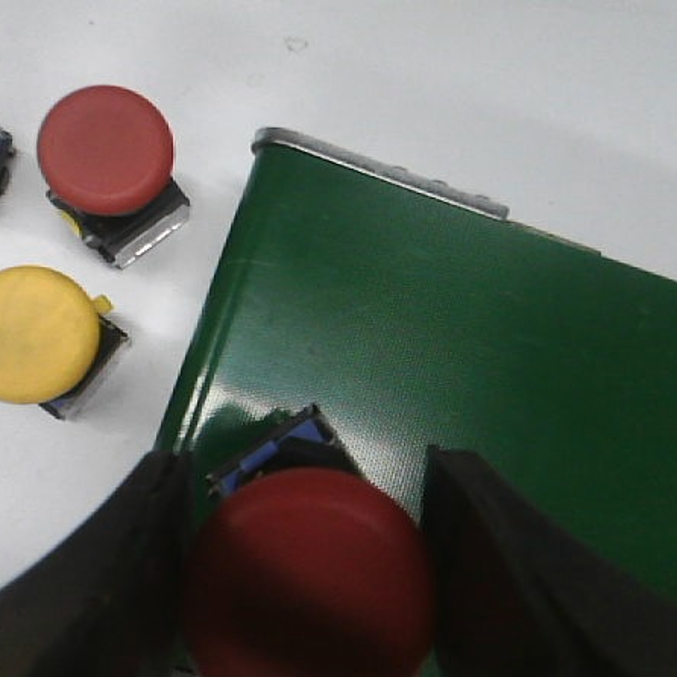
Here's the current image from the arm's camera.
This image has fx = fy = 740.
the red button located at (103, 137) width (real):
4 cm
